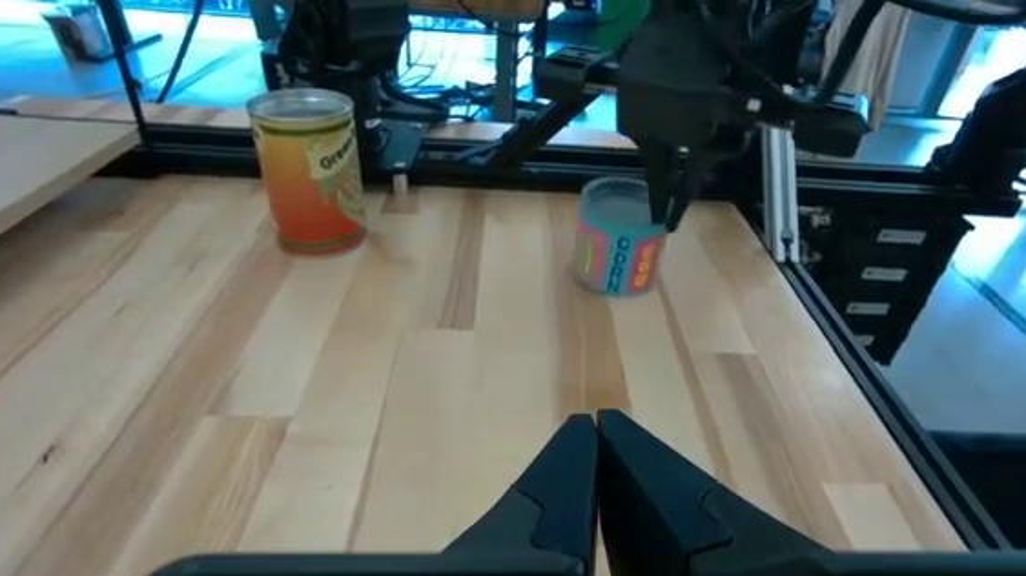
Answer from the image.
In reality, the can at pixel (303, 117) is 62 mm wide.
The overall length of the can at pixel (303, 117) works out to 112 mm.
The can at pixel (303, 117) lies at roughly 373 mm from the camera.
